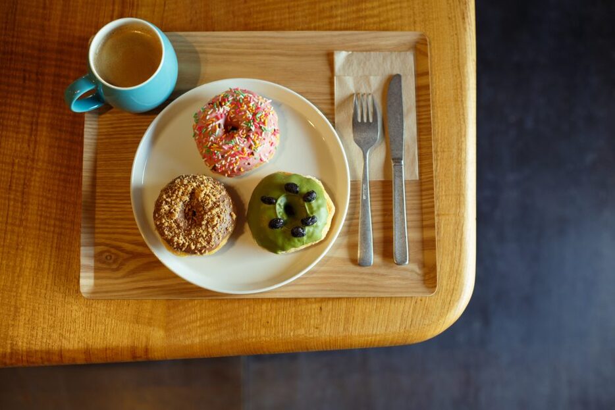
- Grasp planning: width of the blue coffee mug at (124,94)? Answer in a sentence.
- My estimate is 11.8 cm.
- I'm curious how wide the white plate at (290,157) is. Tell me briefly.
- Something like 23.1 cm.
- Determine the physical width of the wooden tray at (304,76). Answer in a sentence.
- I'd put it at 37.6 cm.
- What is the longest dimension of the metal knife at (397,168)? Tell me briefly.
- About 20.0 cm.
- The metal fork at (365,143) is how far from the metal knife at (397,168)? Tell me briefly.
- Looks like 4.3 cm.
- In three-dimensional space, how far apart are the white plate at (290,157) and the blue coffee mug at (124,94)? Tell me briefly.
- Roughly 18.5 cm.
